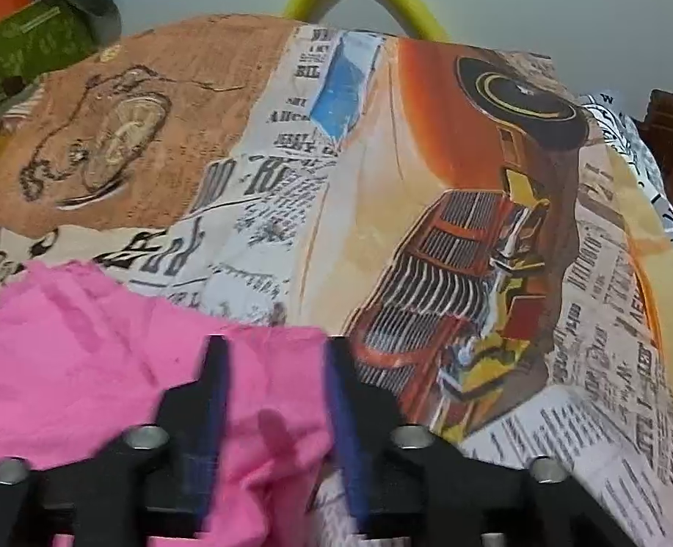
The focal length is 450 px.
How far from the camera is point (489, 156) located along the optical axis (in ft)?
1.21

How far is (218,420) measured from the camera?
0.09 m

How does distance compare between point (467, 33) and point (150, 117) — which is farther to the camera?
point (467, 33)

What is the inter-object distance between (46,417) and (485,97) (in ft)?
1.45

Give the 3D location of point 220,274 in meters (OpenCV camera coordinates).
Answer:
(-0.066, 0.001, 0.253)

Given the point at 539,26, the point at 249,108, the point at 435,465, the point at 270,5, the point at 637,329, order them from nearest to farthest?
the point at 435,465 < the point at 637,329 < the point at 249,108 < the point at 539,26 < the point at 270,5

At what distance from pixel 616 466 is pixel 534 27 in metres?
1.21

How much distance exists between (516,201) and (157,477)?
33.1 cm

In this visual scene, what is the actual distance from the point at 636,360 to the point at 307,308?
0.20m

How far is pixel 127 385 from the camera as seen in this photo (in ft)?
0.64

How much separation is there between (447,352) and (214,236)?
17.0 centimetres

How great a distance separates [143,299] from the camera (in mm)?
248

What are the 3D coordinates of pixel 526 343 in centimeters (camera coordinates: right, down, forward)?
(9.8, 3.7, 21.6)

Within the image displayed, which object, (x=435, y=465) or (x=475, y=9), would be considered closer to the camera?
(x=435, y=465)

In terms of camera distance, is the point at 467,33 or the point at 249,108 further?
the point at 467,33

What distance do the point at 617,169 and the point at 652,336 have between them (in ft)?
0.61

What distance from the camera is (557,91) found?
44.2 centimetres

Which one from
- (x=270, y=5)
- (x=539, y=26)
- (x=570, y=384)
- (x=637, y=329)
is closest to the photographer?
(x=570, y=384)

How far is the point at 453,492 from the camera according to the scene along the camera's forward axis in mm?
68

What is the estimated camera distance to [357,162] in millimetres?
370

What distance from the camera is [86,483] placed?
62 millimetres

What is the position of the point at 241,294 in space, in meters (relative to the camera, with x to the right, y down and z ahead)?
(-0.050, 0.011, 0.238)

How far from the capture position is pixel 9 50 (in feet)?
3.28
